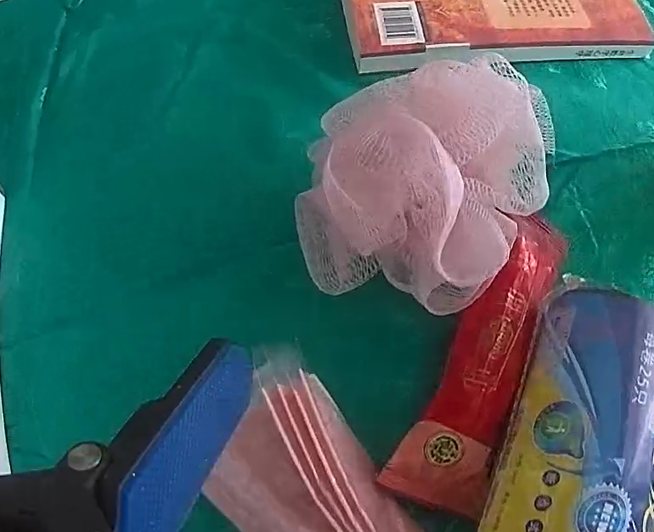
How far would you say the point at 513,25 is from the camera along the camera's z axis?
10.63 inches

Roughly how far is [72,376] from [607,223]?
0.269 m

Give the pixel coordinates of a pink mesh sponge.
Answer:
(427,178)

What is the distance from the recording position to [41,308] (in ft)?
0.755

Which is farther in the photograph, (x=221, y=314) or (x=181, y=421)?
(x=221, y=314)

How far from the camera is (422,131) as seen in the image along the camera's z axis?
0.559 ft

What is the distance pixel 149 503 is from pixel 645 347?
158 mm

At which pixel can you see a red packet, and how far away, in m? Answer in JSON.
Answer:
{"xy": [487, 373], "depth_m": 0.182}

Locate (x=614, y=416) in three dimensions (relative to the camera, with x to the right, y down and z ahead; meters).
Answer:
(0.088, 0.052, 0.145)

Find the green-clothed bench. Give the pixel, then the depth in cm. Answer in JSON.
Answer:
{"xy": [139, 161], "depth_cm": 26.3}

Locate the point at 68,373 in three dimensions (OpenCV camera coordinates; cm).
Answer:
(-12.2, 5.1, 21.7)

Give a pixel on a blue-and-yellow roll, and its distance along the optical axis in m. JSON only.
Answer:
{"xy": [581, 442], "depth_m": 0.145}

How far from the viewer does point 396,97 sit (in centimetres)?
18.2

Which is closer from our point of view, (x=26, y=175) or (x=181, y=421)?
(x=181, y=421)

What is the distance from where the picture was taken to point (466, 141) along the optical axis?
0.570ft

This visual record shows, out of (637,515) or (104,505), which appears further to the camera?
(637,515)

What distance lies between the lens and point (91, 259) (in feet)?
0.788

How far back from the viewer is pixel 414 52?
26.9cm

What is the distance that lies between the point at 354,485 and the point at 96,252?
0.161 m

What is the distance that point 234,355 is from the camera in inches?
4.45

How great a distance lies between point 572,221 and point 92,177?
0.825 ft
